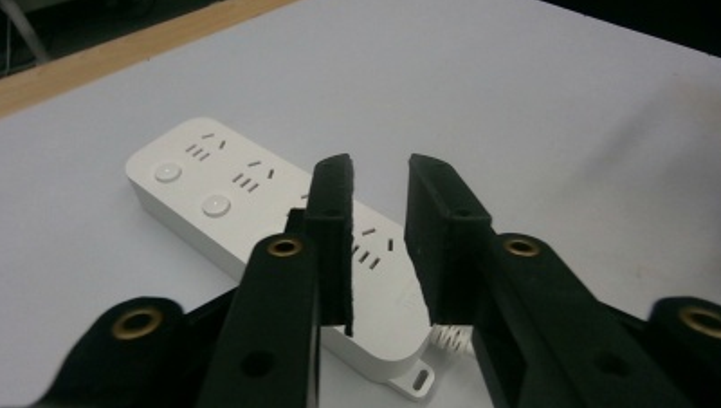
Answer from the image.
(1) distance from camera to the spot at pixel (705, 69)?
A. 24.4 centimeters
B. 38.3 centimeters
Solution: B.
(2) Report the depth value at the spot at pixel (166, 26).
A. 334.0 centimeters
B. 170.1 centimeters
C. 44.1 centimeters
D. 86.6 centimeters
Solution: C.
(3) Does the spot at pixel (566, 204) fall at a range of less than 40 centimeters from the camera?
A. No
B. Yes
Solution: B.
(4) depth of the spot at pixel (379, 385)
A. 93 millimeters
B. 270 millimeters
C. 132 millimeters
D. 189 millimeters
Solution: D.
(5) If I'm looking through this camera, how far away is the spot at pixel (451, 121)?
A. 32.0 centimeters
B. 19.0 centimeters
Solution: A.
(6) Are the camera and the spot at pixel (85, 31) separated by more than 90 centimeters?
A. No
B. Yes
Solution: B.
